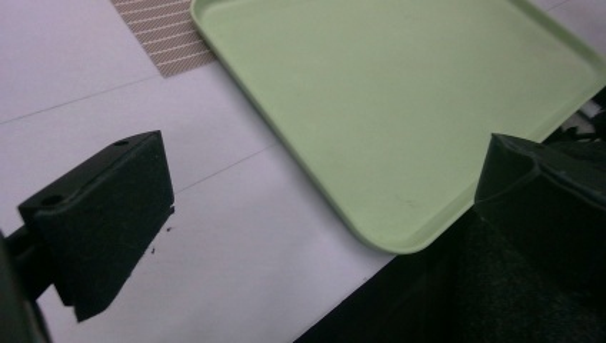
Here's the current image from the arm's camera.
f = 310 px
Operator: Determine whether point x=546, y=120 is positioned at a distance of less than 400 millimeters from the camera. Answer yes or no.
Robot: yes
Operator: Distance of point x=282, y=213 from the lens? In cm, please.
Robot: I'd say 19.1 centimeters.
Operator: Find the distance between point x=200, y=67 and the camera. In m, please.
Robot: Roughly 0.236 meters from the viewpoint.
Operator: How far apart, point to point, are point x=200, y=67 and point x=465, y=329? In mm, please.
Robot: It comes to 271 millimeters.
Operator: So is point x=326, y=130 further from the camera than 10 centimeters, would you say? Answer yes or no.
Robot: yes
